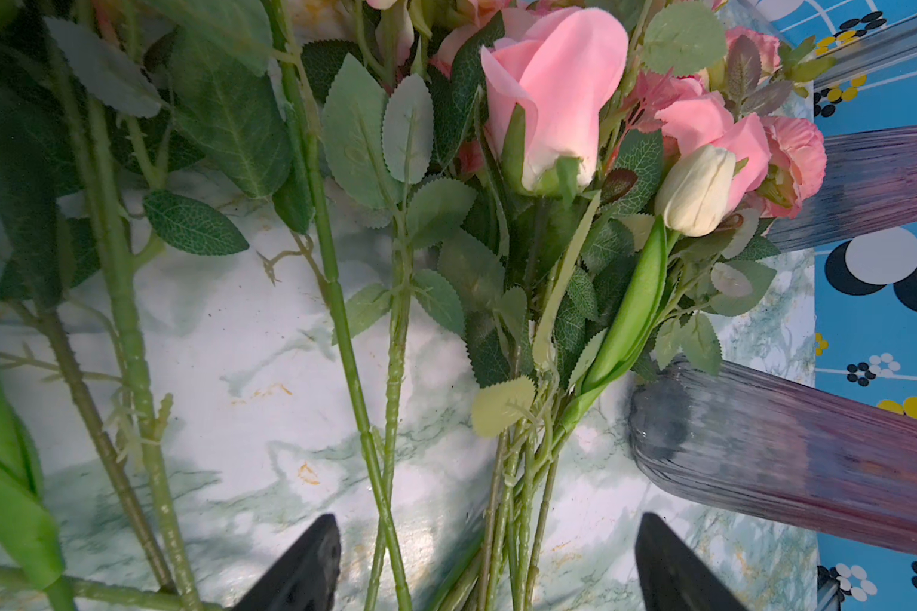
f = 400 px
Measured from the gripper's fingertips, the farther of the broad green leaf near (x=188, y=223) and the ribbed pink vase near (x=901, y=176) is the ribbed pink vase.
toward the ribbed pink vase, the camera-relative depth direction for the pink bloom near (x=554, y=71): farther
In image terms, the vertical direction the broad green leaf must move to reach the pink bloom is up.
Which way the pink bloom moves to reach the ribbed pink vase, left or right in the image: right.
